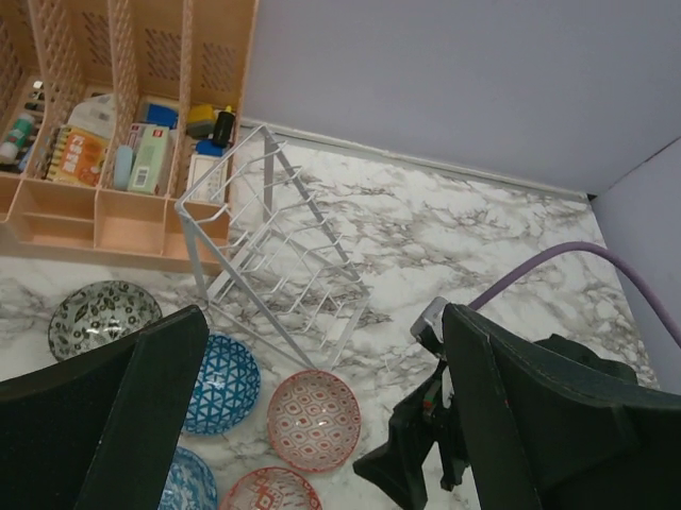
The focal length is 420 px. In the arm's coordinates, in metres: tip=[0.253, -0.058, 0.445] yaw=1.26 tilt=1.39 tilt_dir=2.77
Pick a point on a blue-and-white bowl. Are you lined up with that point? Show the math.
Blue-and-white bowl: at (189, 489)
Where the gripper would land if lowered vertically: (227, 432)
Offset right in the image ≈ -0.031 m
Offset up in the image ≈ -0.056 m
Image right, in the arm's axes = (cos(yaw), sin(yaw)) = (cos(1.26), sin(1.26)) = (0.306, 0.952)
Image up, in the arm's axes = (-sin(yaw), cos(yaw)) = (-0.952, 0.306)
Move = offset right × image right + offset up × image up = -0.031 × (0.306, 0.952) + (-0.056) × (-0.952, 0.306) = (0.044, -0.047) m
Goal = tip + move = (0.253, -0.058) + (0.044, -0.047) = (0.297, -0.105) m
Length of the move = √(0.044² + (-0.047)²) = 0.064 m
Lined up (within 0.02 m)? 0.064 ≥ 0.02, so no
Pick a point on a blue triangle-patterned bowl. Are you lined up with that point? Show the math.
Blue triangle-patterned bowl: at (226, 393)
Where the gripper would land if lowered vertically: (227, 432)
Offset right in the image ≈ -0.004 m
Offset up in the image ≈ 0.050 m
Image right, in the arm's axes = (cos(yaw), sin(yaw)) = (cos(1.26), sin(1.26)) = (0.306, 0.952)
Image up, in the arm's axes = (-sin(yaw), cos(yaw)) = (-0.952, 0.306)
Move = offset right × image right + offset up × image up = -0.004 × (0.306, 0.952) + 0.050 × (-0.952, 0.306) = (-0.049, 0.011) m
Goal = tip + move = (0.253, -0.058) + (-0.049, 0.011) = (0.204, -0.047) m
Length of the move = √((-0.049)² + 0.011²) = 0.050 m
Lined up (within 0.02 m)? 0.050 ≥ 0.02, so no
